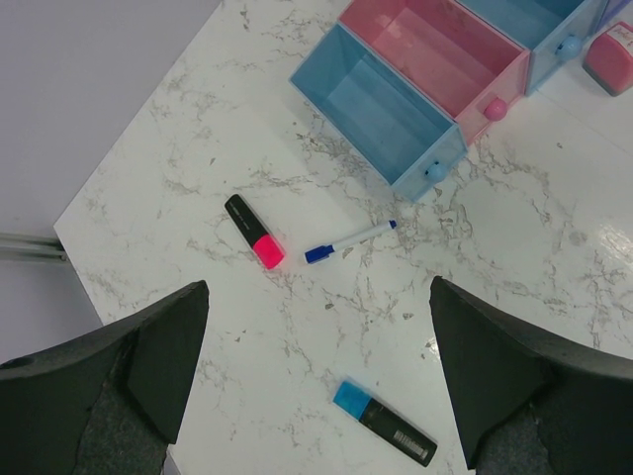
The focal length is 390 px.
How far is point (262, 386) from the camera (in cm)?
44.5
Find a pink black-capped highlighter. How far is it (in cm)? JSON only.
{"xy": [262, 242], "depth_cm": 44.7}
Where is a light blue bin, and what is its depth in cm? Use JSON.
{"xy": [409, 141], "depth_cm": 40.4}
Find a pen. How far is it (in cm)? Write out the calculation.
Location: (319, 252)
Opposite edges: (305, 259), (395, 223)
Apparent size = √((395 − 305)² + (259 − 223)²) = 97 px
Actual size ≈ 10.4 cm
Distance = focal length × actual size ÷ apparent size = 390 × 10.4 ÷ 97 = 41.8 cm
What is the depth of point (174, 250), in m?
0.523
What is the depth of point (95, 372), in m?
0.076
